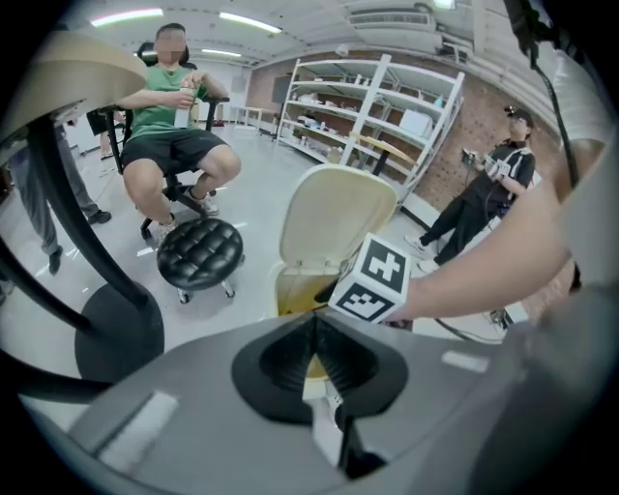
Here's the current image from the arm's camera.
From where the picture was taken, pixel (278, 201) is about 1.23 m away.
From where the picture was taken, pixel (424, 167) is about 1.60 m away.
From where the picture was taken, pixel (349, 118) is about 1.98 m away.
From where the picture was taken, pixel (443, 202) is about 1.62 m away.
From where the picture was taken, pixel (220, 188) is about 1.14 m away.
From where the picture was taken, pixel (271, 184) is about 1.43 m away.
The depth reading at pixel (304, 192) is 0.19 m.
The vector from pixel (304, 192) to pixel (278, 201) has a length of 1.11 m.
